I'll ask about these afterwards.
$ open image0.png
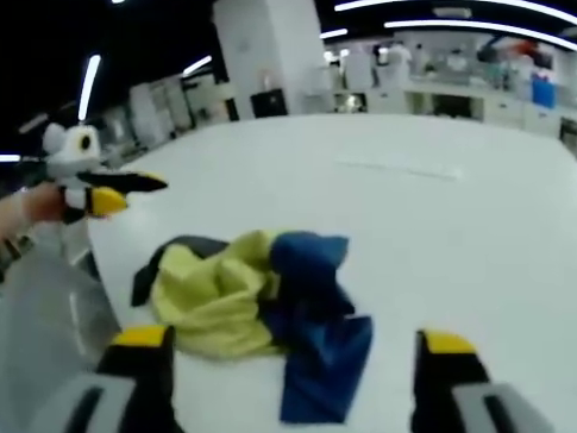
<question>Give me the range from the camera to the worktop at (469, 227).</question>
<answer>Approx. 30.2 centimetres.</answer>
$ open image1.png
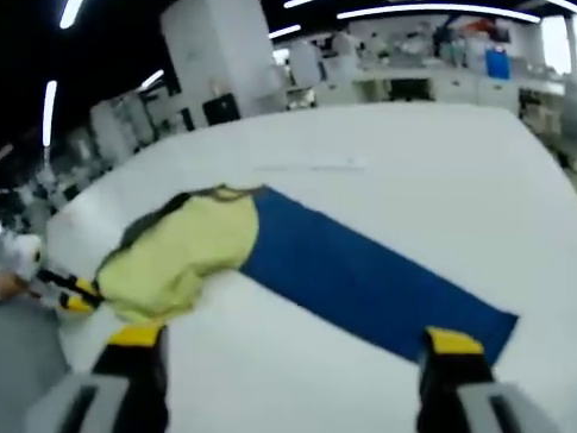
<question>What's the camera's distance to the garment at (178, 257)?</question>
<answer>Approx. 36.7 centimetres.</answer>
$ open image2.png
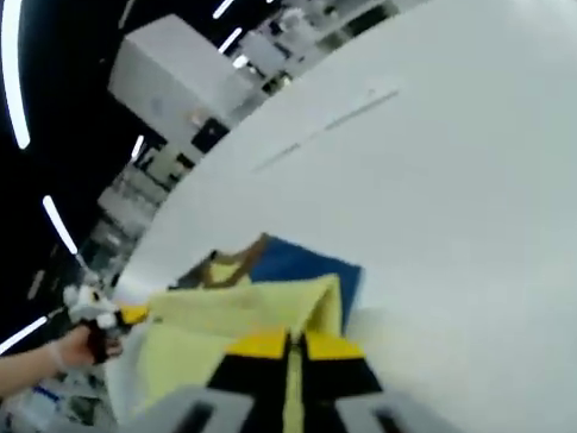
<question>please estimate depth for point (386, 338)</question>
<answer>Approx. 11.8 centimetres.</answer>
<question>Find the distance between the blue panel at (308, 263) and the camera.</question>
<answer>Approx. 19.0 centimetres.</answer>
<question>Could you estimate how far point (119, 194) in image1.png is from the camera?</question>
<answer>Approx. 83.7 centimetres.</answer>
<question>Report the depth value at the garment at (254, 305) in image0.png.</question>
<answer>Approx. 23.4 centimetres.</answer>
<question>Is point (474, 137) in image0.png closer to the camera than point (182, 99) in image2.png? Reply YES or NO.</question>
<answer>YES.</answer>
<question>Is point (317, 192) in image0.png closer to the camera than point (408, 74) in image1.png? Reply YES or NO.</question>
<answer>YES.</answer>
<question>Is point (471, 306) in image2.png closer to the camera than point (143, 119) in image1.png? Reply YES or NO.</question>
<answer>YES.</answer>
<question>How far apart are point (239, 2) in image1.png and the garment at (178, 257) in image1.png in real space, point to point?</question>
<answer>Approx. 350.6 centimetres.</answer>
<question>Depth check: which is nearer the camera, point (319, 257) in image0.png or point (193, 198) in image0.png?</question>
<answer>Point (319, 257) in image0.png.</answer>
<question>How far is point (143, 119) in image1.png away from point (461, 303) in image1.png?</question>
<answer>Approx. 688.2 centimetres.</answer>
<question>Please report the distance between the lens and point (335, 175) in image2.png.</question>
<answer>Approx. 25.7 centimetres.</answer>
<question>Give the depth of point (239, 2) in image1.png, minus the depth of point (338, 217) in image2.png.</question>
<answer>210.8 centimetres.</answer>
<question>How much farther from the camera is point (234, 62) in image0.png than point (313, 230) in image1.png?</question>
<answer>251.1 centimetres.</answer>
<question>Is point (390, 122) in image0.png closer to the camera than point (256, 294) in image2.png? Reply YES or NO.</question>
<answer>NO.</answer>
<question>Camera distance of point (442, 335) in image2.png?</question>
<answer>Approx. 9.6 centimetres.</answer>
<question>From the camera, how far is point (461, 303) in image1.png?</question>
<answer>Approx. 18.9 centimetres.</answer>
